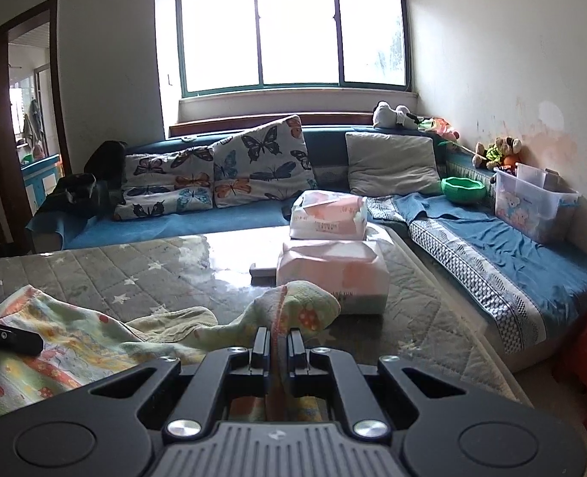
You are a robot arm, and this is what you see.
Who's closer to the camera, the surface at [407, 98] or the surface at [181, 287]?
The surface at [181, 287]

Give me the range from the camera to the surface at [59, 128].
5.7 feet

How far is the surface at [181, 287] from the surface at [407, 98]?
9.2 feet

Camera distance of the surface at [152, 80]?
5.7 feet

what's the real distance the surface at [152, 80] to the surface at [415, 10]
7.5 feet

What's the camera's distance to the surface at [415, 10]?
7.0 feet

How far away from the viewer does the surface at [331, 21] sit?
7.6 feet

